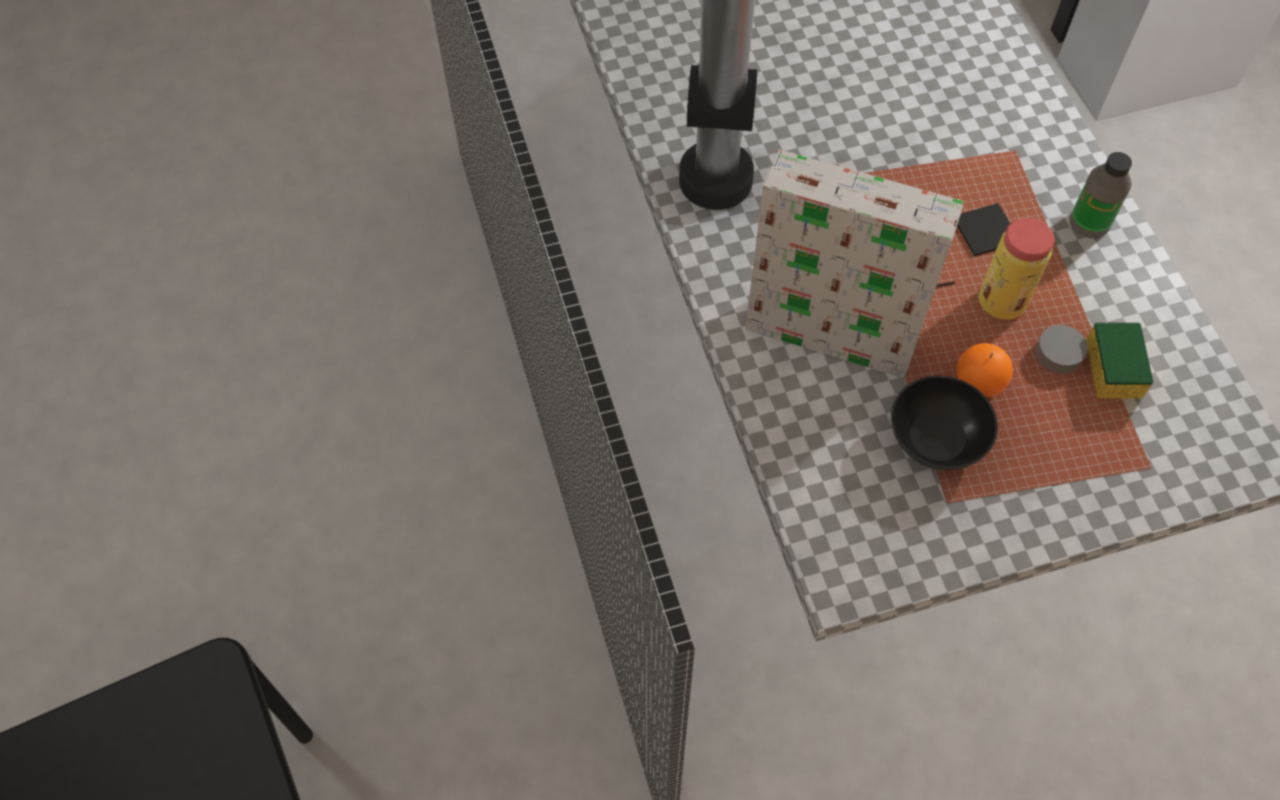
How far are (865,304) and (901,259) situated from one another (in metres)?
0.102

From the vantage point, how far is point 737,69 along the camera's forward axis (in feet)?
4.791

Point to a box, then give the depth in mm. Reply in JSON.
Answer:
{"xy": [847, 261], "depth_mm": 1405}

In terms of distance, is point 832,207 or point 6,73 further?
point 6,73

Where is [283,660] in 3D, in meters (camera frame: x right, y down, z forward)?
(-0.640, 0.468, 2.278)

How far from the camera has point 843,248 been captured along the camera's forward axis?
4.555 feet

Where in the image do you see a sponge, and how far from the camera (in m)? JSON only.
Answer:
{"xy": [1119, 360], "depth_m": 1.523}

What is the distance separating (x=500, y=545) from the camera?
2386 millimetres

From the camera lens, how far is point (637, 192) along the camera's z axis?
9.194 ft

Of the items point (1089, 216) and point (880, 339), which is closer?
point (880, 339)

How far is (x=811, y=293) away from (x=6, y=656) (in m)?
1.670

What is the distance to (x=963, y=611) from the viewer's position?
231.7cm

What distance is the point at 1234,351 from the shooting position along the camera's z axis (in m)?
2.590

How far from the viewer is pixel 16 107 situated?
2935mm

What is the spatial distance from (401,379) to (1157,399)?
4.964ft

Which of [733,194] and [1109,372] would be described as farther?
[733,194]

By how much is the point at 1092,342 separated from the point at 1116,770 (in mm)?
972

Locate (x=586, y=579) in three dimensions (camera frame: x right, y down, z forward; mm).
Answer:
(-99, 333, 2352)

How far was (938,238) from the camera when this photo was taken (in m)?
1.318
